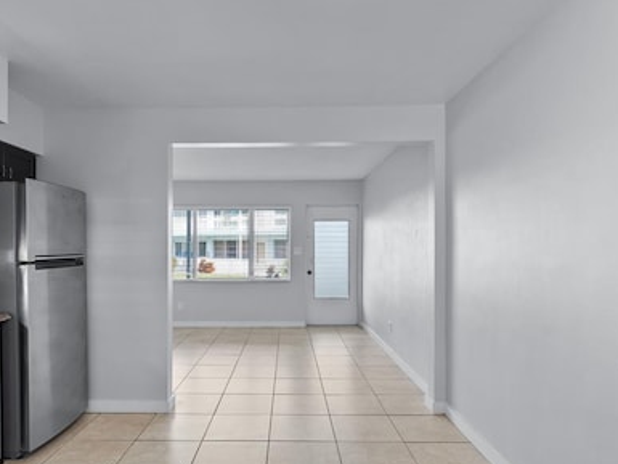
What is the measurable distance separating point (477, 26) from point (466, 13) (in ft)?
0.57

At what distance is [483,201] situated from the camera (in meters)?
3.17

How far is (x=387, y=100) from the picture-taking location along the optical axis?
3.80 meters

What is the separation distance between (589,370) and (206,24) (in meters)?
2.50

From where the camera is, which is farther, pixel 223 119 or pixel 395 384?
pixel 395 384

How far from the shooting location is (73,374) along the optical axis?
338 cm

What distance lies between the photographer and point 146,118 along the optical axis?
12.6 feet

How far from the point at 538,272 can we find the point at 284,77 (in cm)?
204

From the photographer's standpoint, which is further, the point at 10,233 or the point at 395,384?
the point at 395,384

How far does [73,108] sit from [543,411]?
13.2ft

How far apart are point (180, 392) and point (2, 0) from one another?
3.39 metres

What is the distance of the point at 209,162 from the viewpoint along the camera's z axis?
6.24 meters

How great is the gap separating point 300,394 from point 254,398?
46 cm

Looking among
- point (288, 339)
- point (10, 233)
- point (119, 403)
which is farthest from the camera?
point (288, 339)

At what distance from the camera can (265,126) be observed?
153 inches

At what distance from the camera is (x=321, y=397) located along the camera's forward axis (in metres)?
4.20

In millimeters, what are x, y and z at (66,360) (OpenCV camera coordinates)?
(-1839, 973, 3289)

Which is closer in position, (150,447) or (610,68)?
(610,68)

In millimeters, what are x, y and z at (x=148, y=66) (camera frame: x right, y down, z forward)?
(-1059, -1074, 3012)

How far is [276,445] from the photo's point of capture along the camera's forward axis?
3.12 m

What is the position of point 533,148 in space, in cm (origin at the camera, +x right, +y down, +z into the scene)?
(118, -43, 254)

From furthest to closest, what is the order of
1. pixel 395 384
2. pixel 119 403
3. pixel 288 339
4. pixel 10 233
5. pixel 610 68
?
1. pixel 288 339
2. pixel 395 384
3. pixel 119 403
4. pixel 10 233
5. pixel 610 68

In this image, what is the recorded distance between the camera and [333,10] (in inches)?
94.8
